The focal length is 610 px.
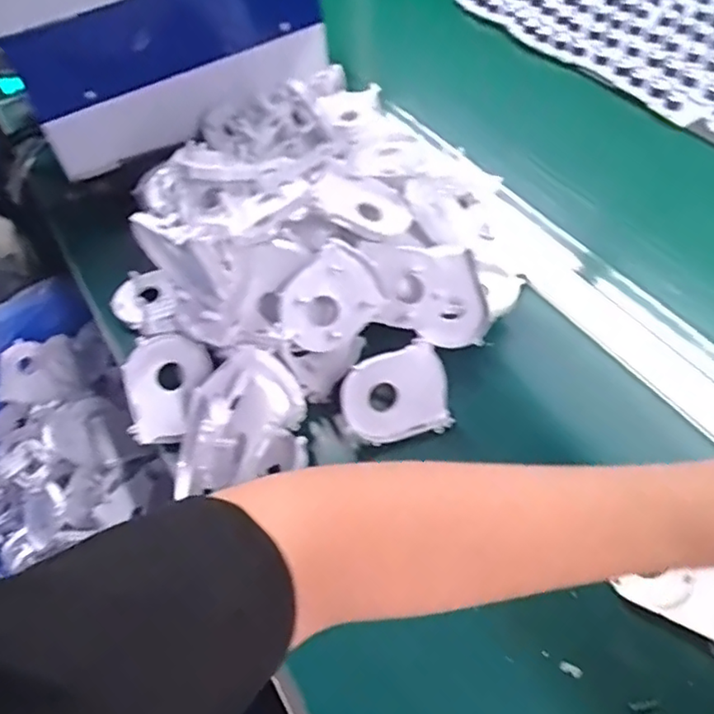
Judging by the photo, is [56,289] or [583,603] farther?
[56,289]

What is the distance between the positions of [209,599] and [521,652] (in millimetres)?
236

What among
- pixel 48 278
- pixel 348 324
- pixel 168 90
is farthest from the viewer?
pixel 48 278

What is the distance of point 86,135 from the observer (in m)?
0.619

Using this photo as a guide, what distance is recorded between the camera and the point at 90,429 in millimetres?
711

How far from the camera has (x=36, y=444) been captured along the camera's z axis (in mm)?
759

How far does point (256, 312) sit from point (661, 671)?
1.170 ft

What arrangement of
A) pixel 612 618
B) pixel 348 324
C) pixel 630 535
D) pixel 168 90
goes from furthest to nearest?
pixel 168 90 → pixel 348 324 → pixel 612 618 → pixel 630 535

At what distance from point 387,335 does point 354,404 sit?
84 mm

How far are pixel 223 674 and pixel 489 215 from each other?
0.462 metres

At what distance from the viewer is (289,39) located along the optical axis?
666 millimetres

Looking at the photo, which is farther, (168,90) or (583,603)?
(168,90)

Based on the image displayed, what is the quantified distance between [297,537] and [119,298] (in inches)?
15.02

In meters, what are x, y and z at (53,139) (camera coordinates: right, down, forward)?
(-0.301, -0.216, 0.603)

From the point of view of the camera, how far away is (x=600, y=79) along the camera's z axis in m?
0.719

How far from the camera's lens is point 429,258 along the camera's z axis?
482mm

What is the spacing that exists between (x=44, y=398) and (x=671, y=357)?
0.730m

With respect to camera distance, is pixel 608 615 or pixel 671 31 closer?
pixel 608 615

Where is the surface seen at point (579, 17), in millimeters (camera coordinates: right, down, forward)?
(293, -447, 801)

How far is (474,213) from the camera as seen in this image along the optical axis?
56.8 centimetres

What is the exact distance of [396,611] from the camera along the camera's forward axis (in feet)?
0.917

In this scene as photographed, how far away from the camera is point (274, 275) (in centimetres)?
46.7

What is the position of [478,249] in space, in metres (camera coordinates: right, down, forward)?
(0.110, -0.097, 0.549)
